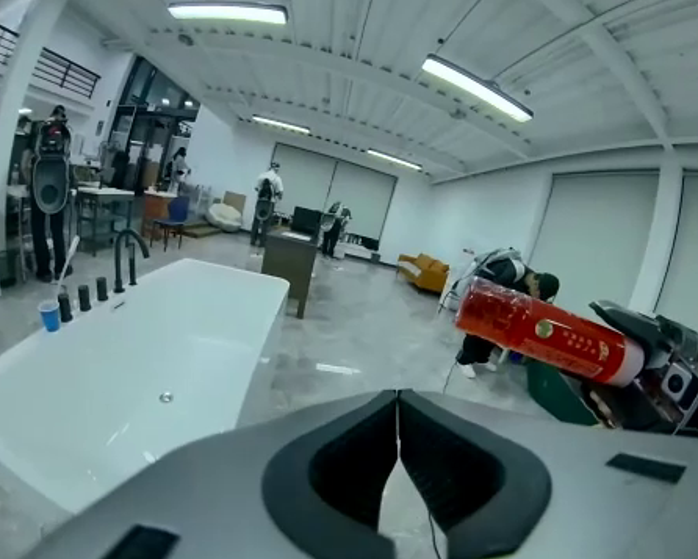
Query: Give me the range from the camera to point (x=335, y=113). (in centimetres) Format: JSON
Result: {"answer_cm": 373}
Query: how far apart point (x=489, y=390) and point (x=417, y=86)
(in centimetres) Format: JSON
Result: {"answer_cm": 324}
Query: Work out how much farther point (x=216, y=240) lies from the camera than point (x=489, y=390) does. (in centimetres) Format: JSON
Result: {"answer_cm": 278}
